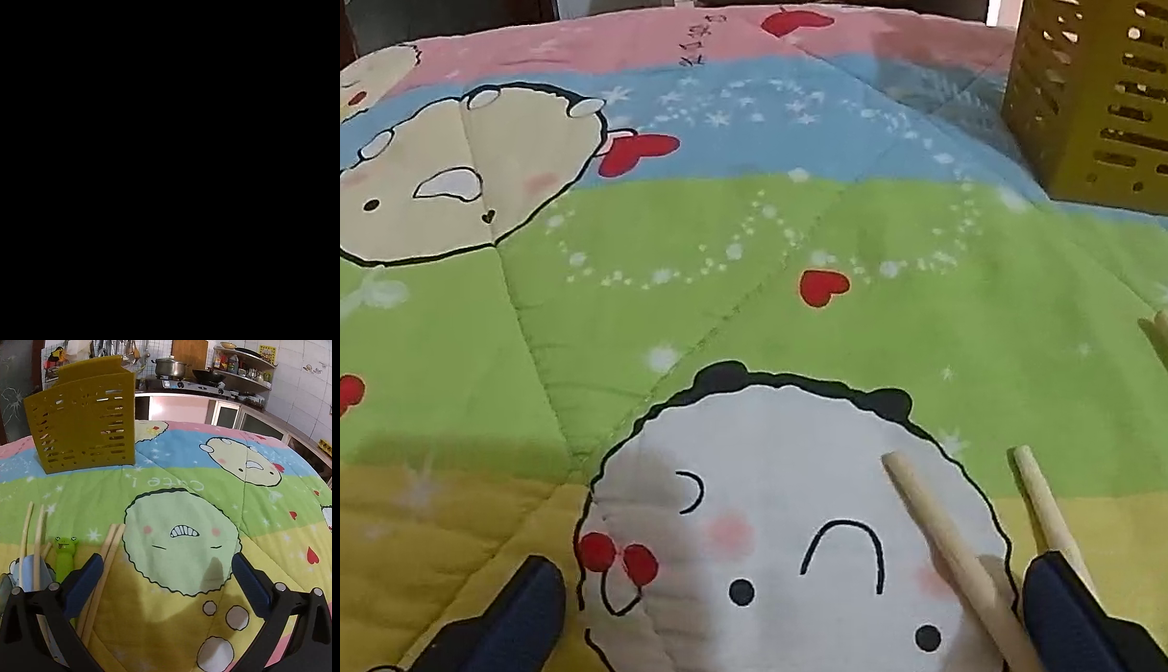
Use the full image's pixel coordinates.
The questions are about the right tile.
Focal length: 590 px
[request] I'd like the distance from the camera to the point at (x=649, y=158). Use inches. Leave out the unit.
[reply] 8.6
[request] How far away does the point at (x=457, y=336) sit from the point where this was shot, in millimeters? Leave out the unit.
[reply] 161
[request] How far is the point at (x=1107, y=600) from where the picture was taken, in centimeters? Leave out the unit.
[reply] 10.3
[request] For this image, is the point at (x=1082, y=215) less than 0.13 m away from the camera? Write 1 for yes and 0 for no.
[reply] 0
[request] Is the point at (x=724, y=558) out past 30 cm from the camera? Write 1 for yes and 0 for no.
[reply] 0
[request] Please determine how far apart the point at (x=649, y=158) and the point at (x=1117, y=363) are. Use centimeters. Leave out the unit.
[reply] 17.6
